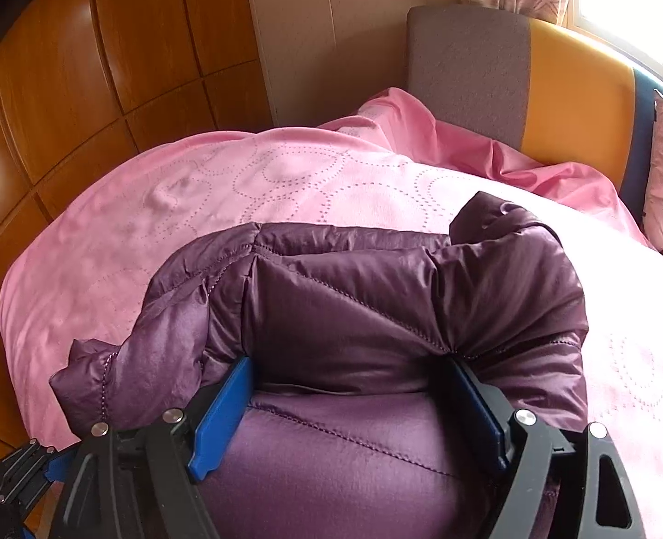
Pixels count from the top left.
1. Find the real distance, not the image one, between the spot at [532, 98] and the spot at [184, 429].
0.983m
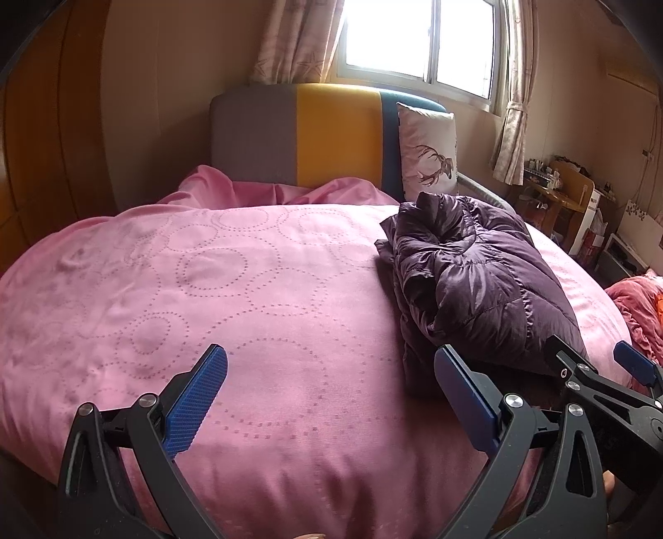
2. Find the real distance, not the image one, between the spot at [319, 174] and the spot at [341, 487].
1.148m
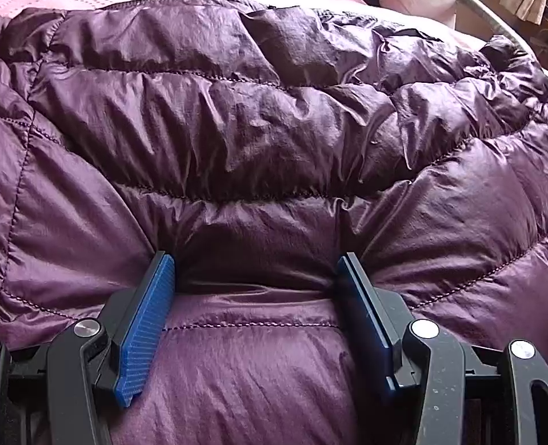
3. Find the real distance, not the image one, between the spot at [494, 0] and the spot at [270, 231].
2.044m
